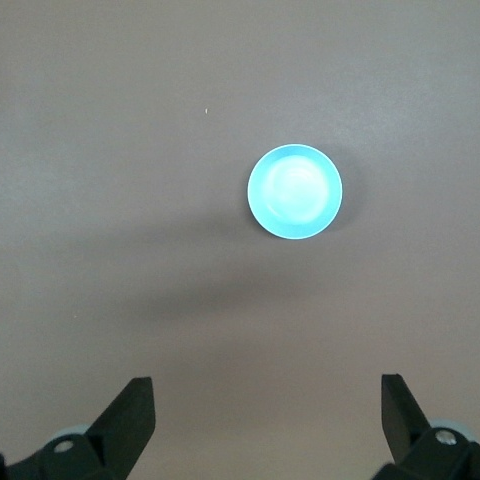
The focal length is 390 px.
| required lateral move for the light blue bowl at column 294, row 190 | right |
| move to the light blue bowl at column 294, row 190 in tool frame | right: 1.6 cm, up: 8.6 cm and forward: 37.9 cm |
